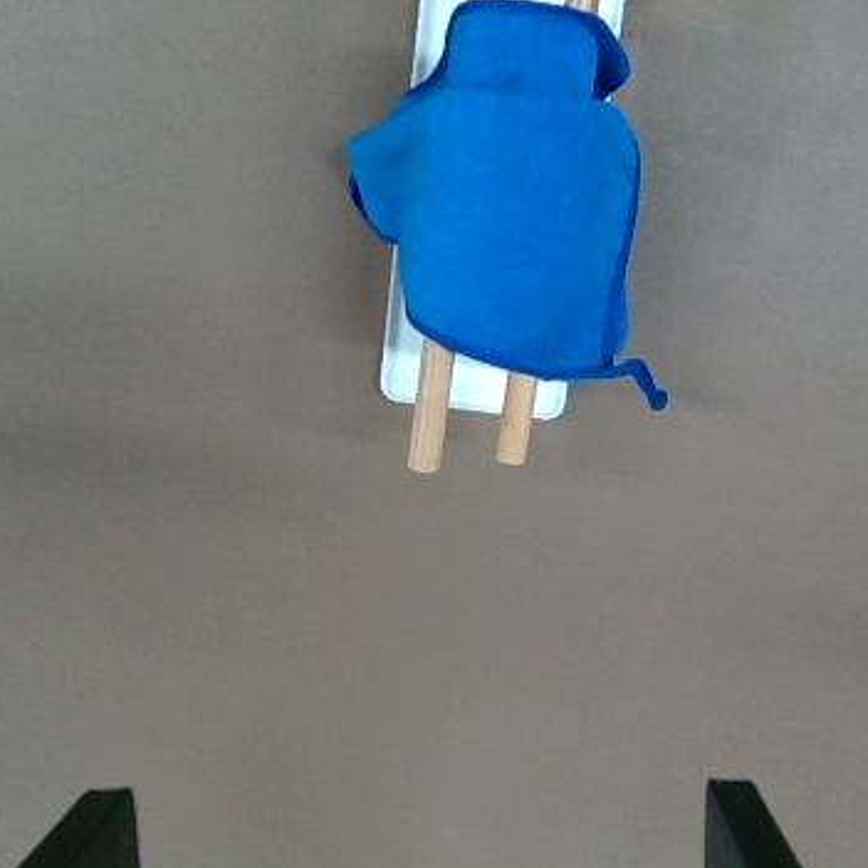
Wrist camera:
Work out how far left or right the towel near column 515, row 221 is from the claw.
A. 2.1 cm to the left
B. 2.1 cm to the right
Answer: B
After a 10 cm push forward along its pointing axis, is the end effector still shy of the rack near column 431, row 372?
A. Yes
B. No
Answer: A
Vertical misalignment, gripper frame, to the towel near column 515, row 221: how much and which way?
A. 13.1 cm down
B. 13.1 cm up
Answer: B
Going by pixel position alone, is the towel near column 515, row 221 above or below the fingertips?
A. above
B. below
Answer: A
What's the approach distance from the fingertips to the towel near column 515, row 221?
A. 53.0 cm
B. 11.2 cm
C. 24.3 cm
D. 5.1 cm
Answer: C
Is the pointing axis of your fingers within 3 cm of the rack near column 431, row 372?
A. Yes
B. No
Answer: B
